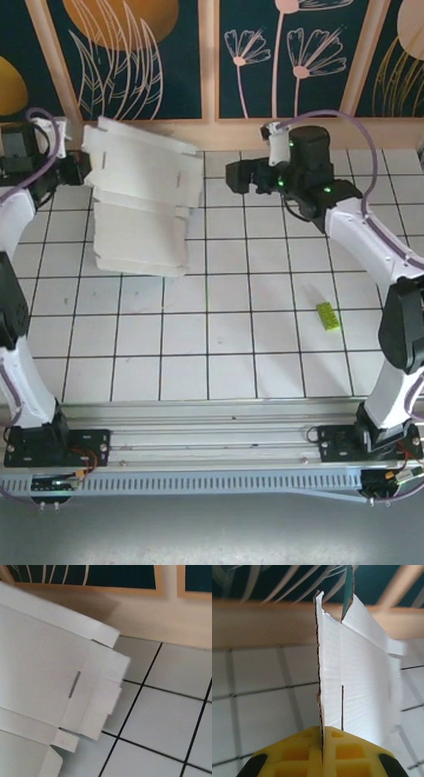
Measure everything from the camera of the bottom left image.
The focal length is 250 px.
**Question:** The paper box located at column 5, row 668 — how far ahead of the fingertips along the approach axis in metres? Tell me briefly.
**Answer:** Close to 0.231 m.

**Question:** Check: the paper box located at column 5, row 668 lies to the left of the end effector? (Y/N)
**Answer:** Y

